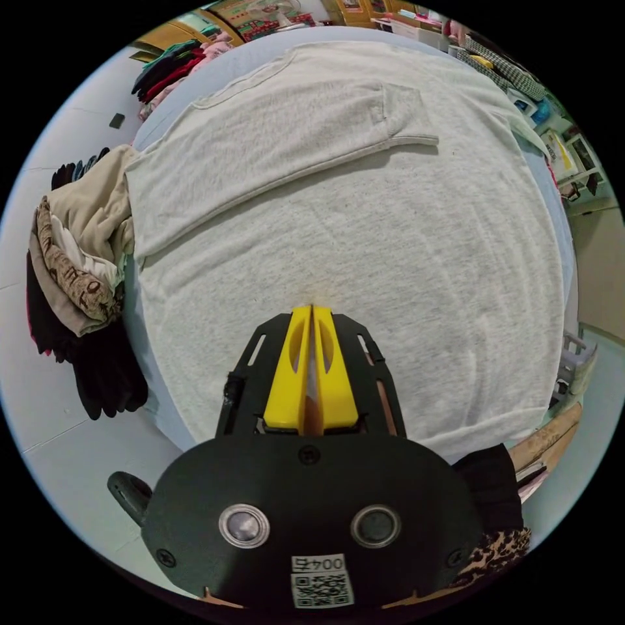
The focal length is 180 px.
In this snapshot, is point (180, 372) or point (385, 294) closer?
point (385, 294)

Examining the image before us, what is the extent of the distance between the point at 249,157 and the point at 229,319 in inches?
9.28

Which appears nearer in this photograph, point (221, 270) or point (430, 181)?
point (430, 181)

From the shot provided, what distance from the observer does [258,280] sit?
0.217m

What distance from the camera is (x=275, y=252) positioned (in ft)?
0.673

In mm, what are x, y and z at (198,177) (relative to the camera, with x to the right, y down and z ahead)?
(-187, -228, 210)

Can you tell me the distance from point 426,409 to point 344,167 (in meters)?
0.310

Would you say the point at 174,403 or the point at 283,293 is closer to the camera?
the point at 283,293

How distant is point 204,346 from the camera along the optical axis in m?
0.261

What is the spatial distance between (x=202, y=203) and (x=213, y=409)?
0.353 metres

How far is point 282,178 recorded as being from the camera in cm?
17.6

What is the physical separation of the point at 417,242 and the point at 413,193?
5.8 cm

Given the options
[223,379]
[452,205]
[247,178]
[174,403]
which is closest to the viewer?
[452,205]

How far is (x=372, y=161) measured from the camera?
15.7cm

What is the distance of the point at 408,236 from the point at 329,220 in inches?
3.44

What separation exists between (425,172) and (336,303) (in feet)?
0.614

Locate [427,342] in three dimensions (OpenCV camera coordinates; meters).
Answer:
(0.128, 0.029, 0.177)

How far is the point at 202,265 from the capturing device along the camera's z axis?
0.239 metres

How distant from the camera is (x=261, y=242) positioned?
0.207m

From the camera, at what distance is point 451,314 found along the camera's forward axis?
0.165 m

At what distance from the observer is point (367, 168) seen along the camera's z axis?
0.526 feet

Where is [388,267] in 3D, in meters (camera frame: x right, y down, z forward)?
(0.079, -0.050, 0.176)

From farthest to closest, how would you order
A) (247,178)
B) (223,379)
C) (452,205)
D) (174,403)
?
(174,403)
(223,379)
(247,178)
(452,205)
